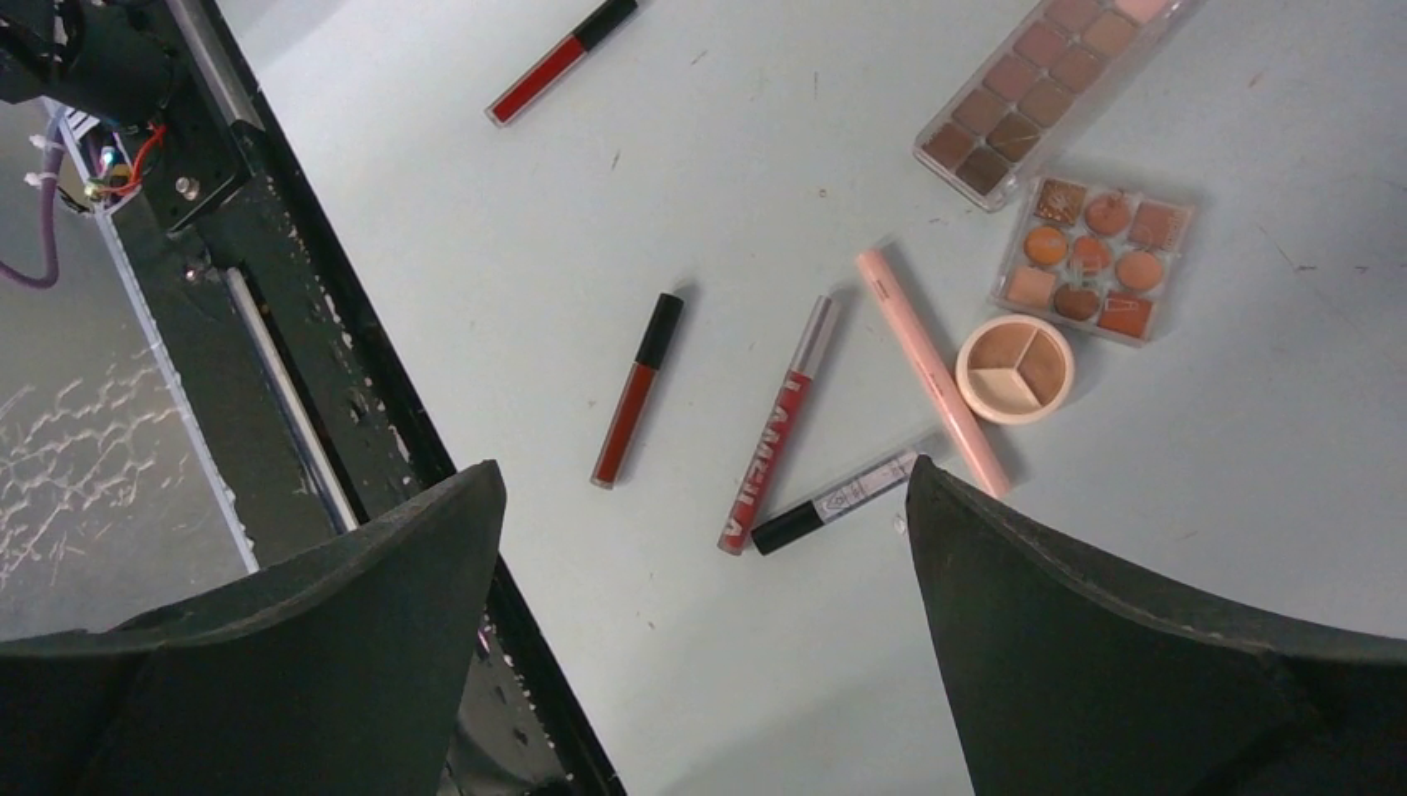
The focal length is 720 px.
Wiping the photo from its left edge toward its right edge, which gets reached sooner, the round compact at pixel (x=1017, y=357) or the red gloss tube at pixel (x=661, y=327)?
the red gloss tube

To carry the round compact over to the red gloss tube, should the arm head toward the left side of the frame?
yes

